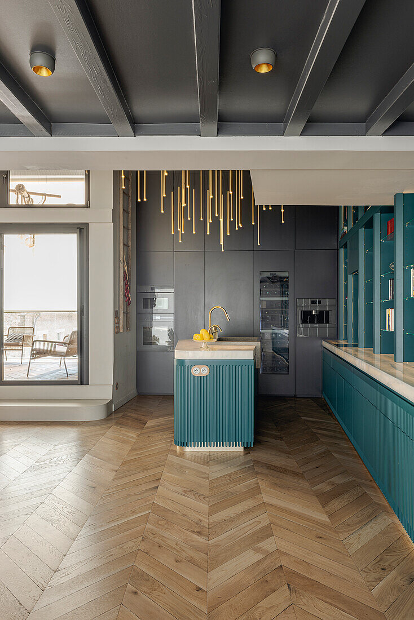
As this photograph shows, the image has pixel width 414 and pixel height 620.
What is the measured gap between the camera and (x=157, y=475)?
3771 millimetres

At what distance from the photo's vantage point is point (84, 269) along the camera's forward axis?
6.22 metres

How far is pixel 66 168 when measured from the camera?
342cm

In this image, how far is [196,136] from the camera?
2979 millimetres

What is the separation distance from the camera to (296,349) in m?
7.11

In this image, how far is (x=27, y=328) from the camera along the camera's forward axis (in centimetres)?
625

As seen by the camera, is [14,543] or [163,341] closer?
[14,543]

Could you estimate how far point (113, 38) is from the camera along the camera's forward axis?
205 centimetres

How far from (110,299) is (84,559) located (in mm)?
4024

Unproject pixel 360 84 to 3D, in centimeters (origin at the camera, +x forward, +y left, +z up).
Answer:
(246, -86, 127)

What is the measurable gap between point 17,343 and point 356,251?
4.90 m

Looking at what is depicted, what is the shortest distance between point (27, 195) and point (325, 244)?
4577 millimetres

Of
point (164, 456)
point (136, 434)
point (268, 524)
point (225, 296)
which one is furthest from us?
point (225, 296)

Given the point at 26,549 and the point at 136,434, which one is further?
the point at 136,434

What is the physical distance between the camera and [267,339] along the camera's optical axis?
23.6 feet

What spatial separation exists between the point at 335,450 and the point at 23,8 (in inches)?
170

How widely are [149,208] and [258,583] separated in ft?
19.9

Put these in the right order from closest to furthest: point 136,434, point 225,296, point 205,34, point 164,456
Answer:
point 205,34 < point 164,456 < point 136,434 < point 225,296

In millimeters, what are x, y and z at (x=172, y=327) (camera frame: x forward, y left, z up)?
(7289, 568, -296)

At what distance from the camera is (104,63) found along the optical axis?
85.4 inches

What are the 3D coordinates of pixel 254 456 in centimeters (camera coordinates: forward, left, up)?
(425, -46, -142)

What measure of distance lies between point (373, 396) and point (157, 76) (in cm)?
284

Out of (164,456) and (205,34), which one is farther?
(164,456)
